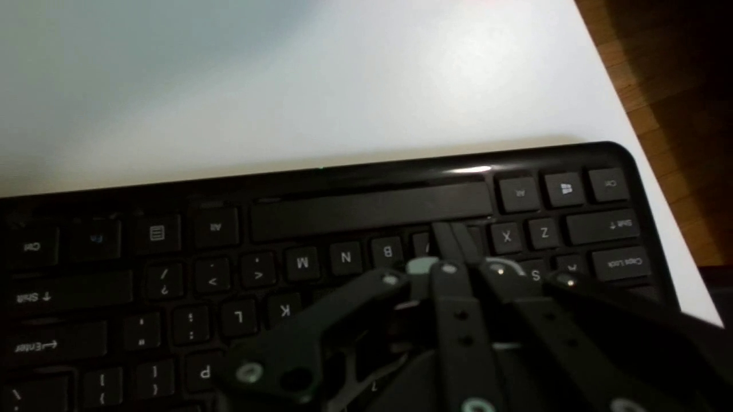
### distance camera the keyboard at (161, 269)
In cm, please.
about 17.9cm

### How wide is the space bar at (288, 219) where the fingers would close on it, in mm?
about 17mm

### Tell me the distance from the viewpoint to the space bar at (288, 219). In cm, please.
about 19.0cm

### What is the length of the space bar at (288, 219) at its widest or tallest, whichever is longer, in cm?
about 11.2cm

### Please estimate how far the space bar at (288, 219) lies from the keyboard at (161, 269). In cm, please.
about 5.7cm

